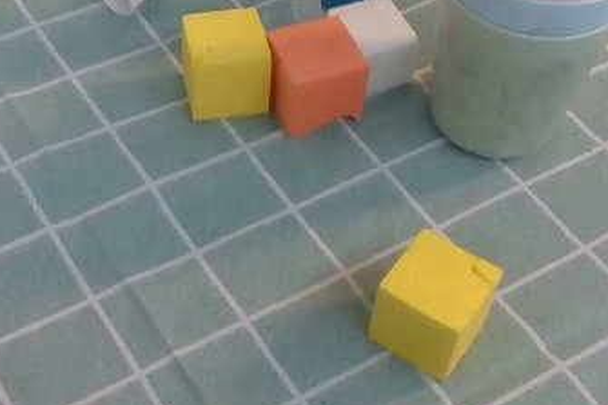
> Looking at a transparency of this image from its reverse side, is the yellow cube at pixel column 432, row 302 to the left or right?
left
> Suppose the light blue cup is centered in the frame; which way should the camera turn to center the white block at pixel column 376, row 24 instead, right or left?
left
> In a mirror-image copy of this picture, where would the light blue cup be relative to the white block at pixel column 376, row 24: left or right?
left
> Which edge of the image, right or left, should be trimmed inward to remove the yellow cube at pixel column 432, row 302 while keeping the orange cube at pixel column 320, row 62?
right
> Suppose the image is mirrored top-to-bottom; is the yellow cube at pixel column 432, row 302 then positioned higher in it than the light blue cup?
yes
